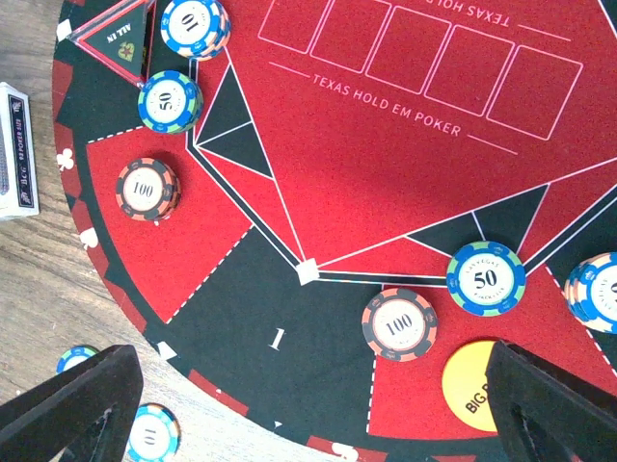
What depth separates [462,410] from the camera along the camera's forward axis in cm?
20.6

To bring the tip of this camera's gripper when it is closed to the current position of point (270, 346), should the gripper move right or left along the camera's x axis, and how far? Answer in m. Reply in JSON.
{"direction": "left", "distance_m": 0.024}

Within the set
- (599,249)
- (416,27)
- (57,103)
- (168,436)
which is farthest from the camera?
(57,103)

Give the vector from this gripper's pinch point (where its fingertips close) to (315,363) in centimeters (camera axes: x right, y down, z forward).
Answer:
(0.4, 4.5, 13.1)

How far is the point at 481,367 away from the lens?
0.672 ft

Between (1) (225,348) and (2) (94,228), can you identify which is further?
(2) (94,228)

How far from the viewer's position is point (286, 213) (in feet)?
0.763

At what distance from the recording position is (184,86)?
0.766 ft

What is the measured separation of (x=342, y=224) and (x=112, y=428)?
0.164m

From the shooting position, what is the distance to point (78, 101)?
264 mm

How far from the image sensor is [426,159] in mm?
218

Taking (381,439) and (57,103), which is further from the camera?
(57,103)

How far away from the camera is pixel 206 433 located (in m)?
0.241

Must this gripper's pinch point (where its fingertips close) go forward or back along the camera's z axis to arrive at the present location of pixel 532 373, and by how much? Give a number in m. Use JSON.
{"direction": "back", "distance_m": 0.020}

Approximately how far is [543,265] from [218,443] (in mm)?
223

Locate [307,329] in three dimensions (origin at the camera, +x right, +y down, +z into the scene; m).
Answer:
(0.000, 0.060, 0.228)

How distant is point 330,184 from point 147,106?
12.7cm

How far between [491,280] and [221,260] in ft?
0.519

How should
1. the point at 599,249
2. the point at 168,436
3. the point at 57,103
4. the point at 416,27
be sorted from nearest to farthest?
1. the point at 599,249
2. the point at 416,27
3. the point at 168,436
4. the point at 57,103

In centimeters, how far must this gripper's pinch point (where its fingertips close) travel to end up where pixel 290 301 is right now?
13.6

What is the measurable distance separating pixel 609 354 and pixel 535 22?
186 millimetres

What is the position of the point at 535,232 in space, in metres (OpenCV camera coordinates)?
(0.126, 0.001, 0.205)

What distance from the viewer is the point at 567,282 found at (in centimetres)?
20.0

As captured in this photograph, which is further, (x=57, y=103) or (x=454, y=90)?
(x=57, y=103)

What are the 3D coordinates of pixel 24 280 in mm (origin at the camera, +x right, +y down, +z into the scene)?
(-205, 36, 271)

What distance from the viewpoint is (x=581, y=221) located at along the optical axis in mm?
201

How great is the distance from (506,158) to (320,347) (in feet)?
0.502
